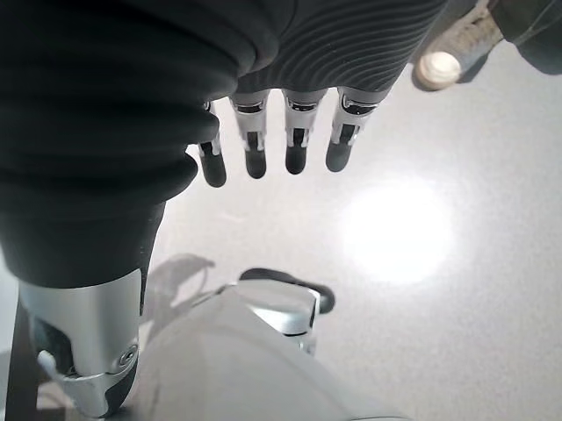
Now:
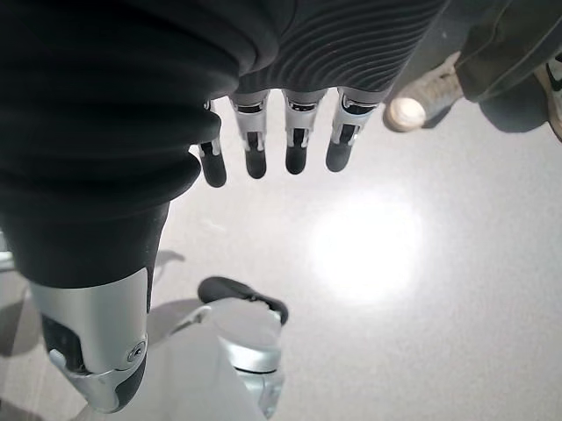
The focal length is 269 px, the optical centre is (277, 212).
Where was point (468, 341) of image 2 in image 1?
[539, 310]
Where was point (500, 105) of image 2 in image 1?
[543, 46]
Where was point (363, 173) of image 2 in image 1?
[397, 141]
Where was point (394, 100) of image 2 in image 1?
[423, 57]
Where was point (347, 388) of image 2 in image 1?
[408, 371]
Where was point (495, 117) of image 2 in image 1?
[541, 59]
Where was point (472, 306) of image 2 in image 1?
[539, 271]
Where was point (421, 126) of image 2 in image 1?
[457, 81]
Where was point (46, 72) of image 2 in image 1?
on the gripper
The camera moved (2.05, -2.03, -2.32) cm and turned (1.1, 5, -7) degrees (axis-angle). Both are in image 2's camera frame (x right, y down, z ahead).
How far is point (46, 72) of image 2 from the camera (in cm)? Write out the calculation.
Match in image 1: it moves with the camera, so can't triangulate
Depth by eye ≈ 3.7 cm
